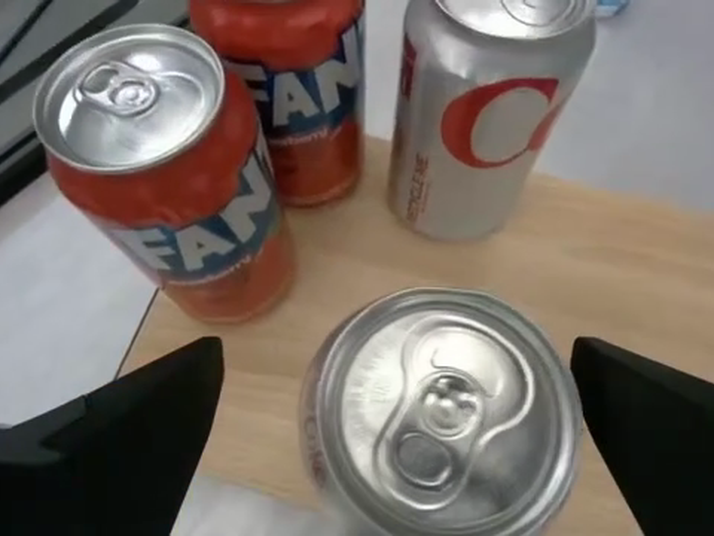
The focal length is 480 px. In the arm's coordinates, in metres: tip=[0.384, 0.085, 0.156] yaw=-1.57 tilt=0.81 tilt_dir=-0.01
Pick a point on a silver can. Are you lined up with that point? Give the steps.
Silver can: at (487, 104)
Spot straight below the gripper: (393, 357)
Offset right in the image ≈ 0.035 m
Offset up in the image ≈ 0.088 m
Image right, in the arm's axes = (cos(yaw), sin(yaw)) = (cos(-1.57), sin(-1.57)) = (0.001, -1.000)
Image up, in the arm's axes = (-sin(yaw), cos(yaw)) = (1.000, 0.001)
Move = offset right × image right + offset up × image up = 0.035 × (0.001, -1.000) + 0.088 × (1.000, 0.001) = (0.088, -0.035) m
New position = tip + move = (0.384, 0.085) + (0.088, -0.035) = (0.472, 0.050) m
Length of the move = √(0.088² + (-0.035)²) = 0.095 m
Lined up (within 0.02 m)? 0.095 ≥ 0.02, so no
